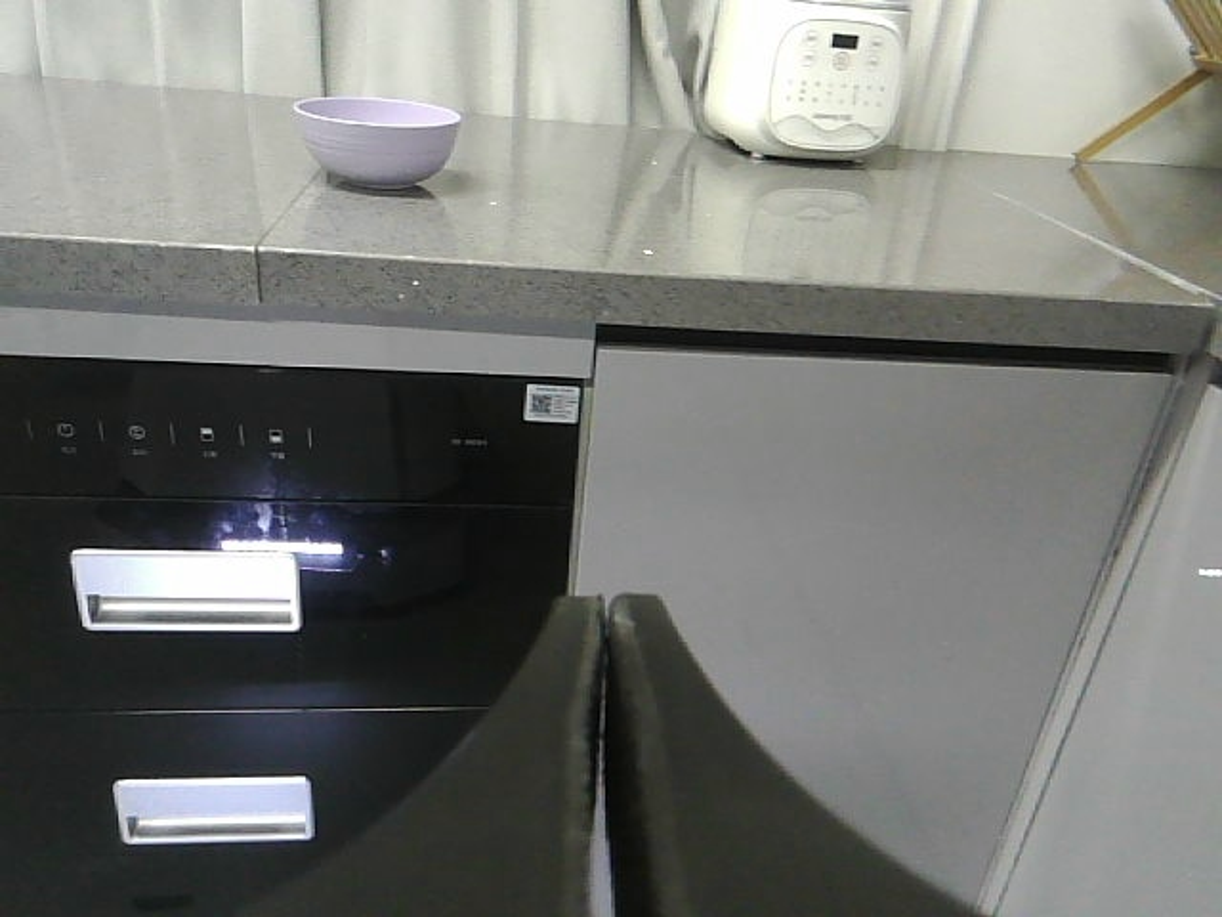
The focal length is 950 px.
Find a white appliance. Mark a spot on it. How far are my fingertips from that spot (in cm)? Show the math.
Where the fingertips would meet: at (612, 667), depth: about 12.0 cm
White appliance: at (804, 75), depth: about 102.4 cm
Forward = object depth - fingertip depth = 102.4 - 12.0 = 90.4 cm
Right of the fingertips: about 20.6 cm
Down from the fingertips: about -40.8 cm
Straight-line distance = sqrt(forward^2 + right^2 + down^2) = sqrt(90.4^2 + 20.6^2 + (-40.8)^2) = 101.3 cm
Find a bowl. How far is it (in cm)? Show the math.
Location: (371, 142)
Opposite edges: (305, 140), (453, 146)
Size in pixels = sqrt((453 - 305)^2 + (146 - 140)^2) = 148 px
Actual size: about 11.6 cm
Distance from the camera = focal length * actual size / size in pixels = 950 * 11.6 / 148 = 74.5 cm
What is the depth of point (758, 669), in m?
0.847
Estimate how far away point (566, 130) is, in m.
1.163
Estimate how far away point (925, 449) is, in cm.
75.7
